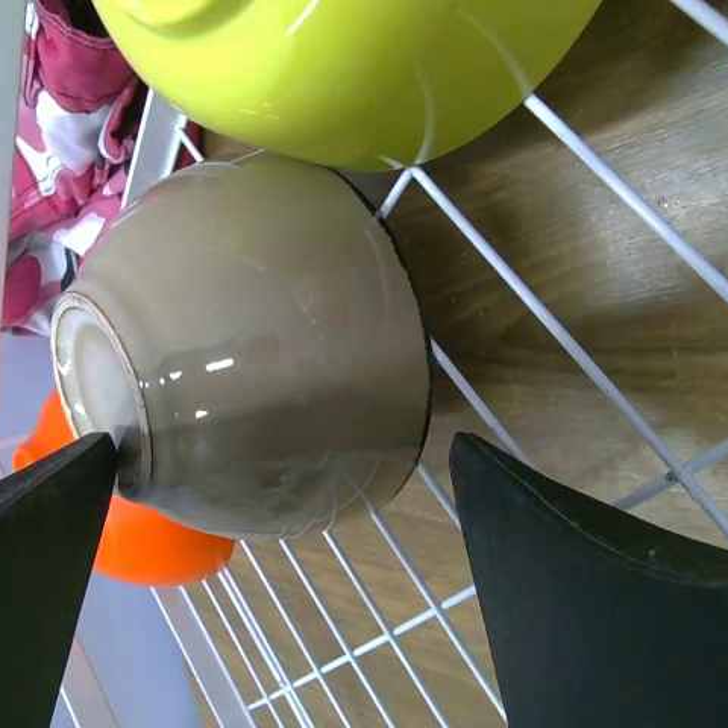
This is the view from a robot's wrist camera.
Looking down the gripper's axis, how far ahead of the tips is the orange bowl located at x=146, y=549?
0.3 in.
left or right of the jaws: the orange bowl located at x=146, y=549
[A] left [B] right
[A] left
